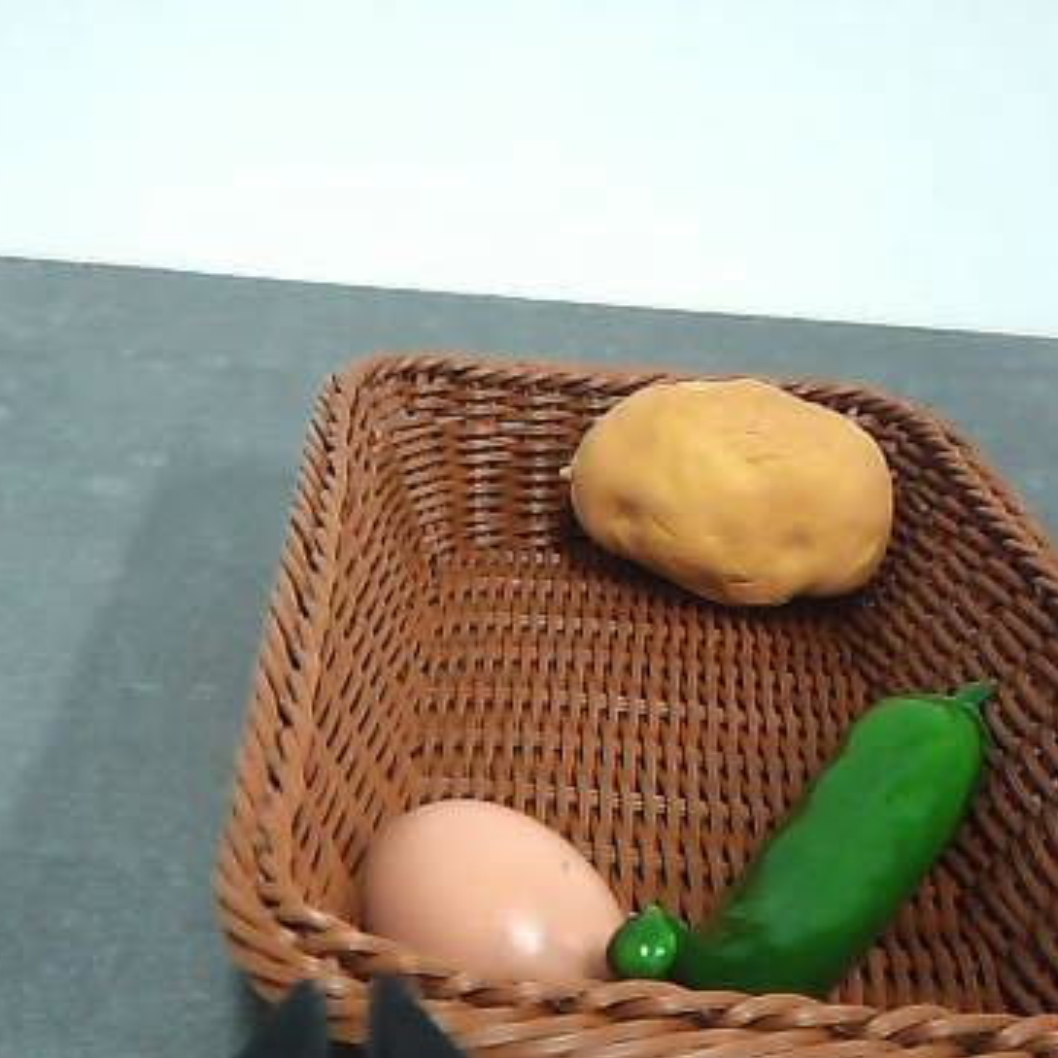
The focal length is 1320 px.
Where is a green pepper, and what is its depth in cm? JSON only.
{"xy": [837, 846], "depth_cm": 27.2}
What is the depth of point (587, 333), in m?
0.67
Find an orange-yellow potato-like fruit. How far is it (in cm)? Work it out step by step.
Location: (733, 485)
Opposite edges: (589, 431), (883, 550)
Span in pixels = sqrt((883 - 589)^2 + (550 - 431)^2) = 317 px
Real span ≈ 9.1 cm
Depth = focal length * real span / span in pixels = 1320 * 9.1 / 317 = 37.9 cm
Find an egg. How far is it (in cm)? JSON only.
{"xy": [494, 896], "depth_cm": 24.0}
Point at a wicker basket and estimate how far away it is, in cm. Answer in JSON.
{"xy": [357, 625], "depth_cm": 31.7}
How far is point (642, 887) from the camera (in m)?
0.30
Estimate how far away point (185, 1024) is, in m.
0.27
